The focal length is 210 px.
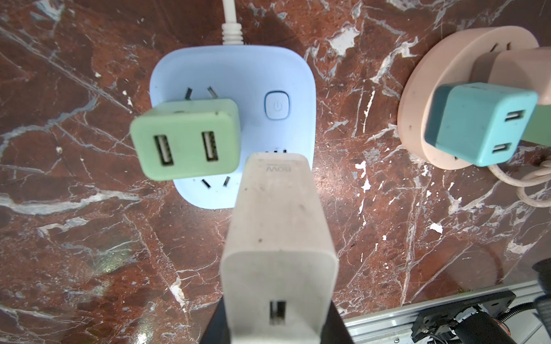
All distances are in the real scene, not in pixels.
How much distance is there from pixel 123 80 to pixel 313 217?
0.491ft

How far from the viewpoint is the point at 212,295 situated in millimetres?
239

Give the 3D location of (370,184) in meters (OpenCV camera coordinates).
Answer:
(0.097, 0.013, 0.212)

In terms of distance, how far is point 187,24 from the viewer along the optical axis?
0.440ft

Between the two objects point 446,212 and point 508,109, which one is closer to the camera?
point 508,109

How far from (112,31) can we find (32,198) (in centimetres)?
13.0

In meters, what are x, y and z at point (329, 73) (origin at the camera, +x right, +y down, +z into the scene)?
(0.041, -0.069, 0.160)

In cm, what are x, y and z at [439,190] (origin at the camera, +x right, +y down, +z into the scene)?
(18.7, 2.0, 23.3)

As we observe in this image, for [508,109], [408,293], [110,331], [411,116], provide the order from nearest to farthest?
1. [508,109]
2. [411,116]
3. [110,331]
4. [408,293]

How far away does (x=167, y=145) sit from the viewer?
9.0 centimetres

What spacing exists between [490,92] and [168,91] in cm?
18.1

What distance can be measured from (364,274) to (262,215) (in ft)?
0.884

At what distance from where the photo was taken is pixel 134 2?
0.126 m

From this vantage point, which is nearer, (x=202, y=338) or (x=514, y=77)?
(x=202, y=338)

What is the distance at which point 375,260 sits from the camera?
0.265 m

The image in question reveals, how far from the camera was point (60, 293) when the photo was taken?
0.202 metres

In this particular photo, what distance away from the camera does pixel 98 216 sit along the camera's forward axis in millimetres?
177

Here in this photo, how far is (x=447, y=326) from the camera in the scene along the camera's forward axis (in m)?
0.354

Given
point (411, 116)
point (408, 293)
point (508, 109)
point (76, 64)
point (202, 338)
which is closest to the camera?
point (202, 338)

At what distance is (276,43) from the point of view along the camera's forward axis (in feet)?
0.480

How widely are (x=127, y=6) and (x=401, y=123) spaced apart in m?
0.206

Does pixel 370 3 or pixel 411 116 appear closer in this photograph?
pixel 370 3

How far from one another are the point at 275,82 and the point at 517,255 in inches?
18.70
